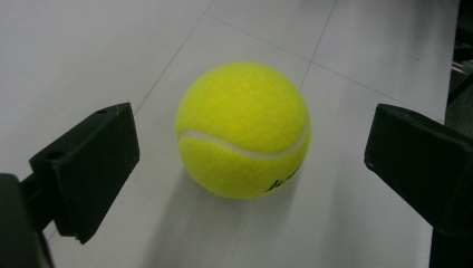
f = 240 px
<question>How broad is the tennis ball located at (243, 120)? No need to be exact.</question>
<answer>6 centimeters</answer>
